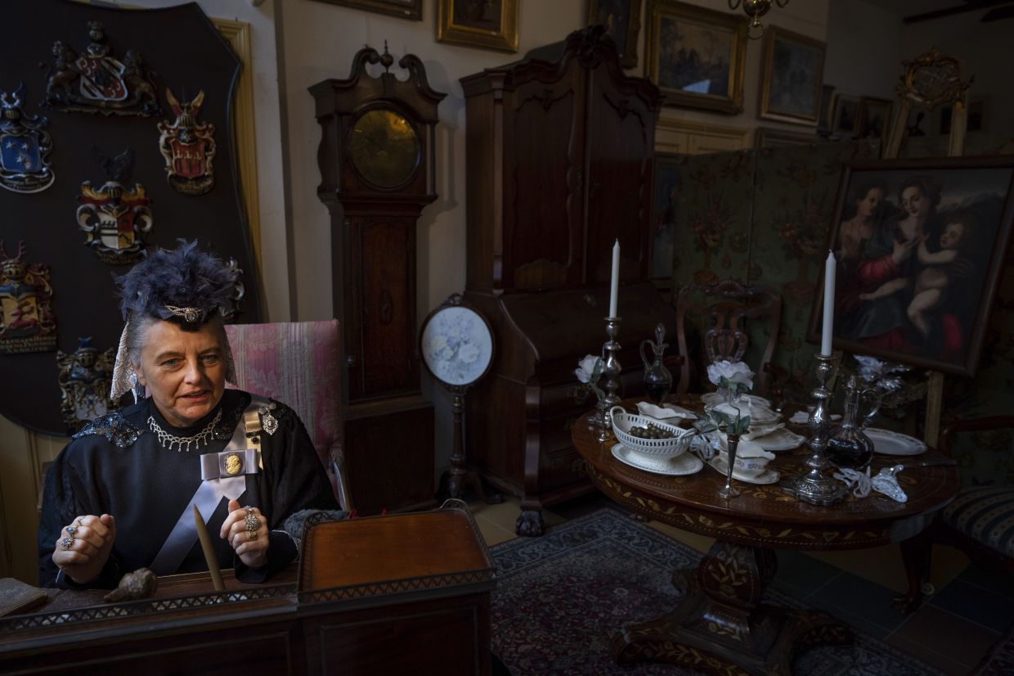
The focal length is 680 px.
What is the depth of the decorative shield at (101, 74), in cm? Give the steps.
Edges: (44, 102), (158, 102)
Real span ≈ 44.0 cm
Span in pixels = 158 - 44 = 114 px
Depth = focal length × real span / span in pixels = 680 × 44.0 / 114 = 262.5 cm
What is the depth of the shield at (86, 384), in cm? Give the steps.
Edges: (83, 338), (89, 422)
Real span ≈ 34.5 cm
Span in pixels = √((89 - 83)² + (422 - 338)²) = 84 px
Depth = focal length × real span / span in pixels = 680 × 34.5 / 84 = 279.3 cm
